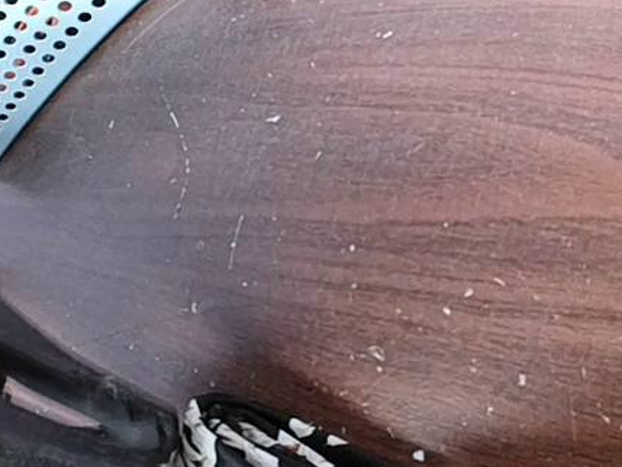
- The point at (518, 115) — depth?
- Its depth is about 0.116 meters.
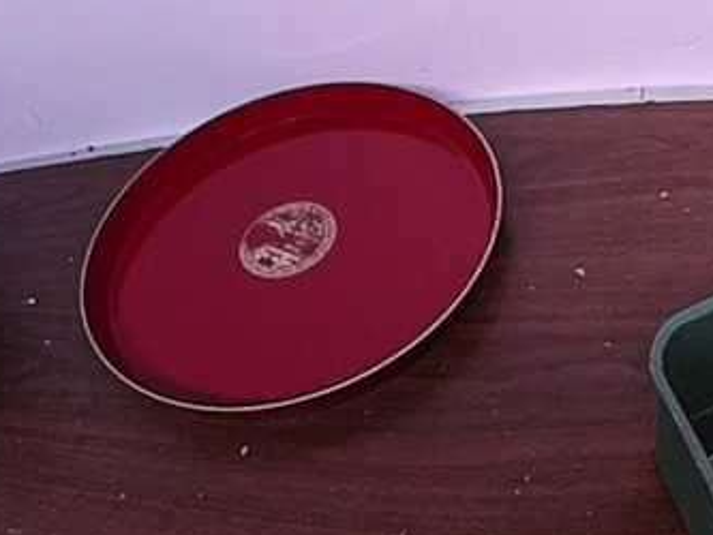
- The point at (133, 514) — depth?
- Its depth is about 0.392 meters.
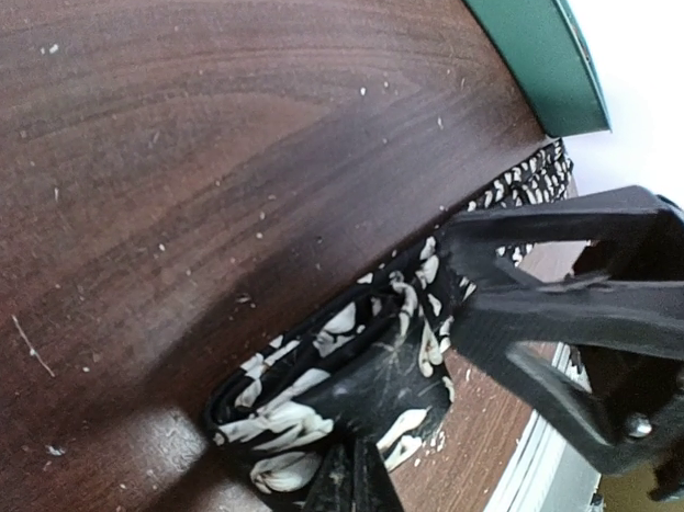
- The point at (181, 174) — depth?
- Its depth is about 0.102 meters.
